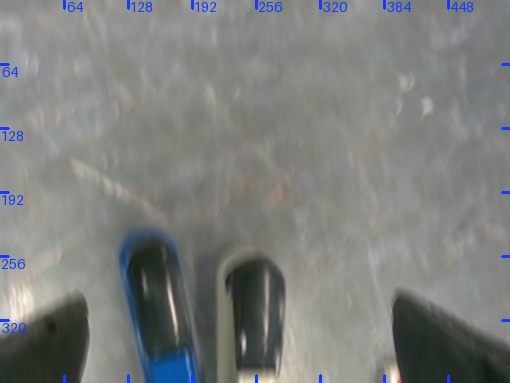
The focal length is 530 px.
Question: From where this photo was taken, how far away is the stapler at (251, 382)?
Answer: ~12.0 inches

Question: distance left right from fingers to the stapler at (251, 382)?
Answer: Right: 0.2 inches

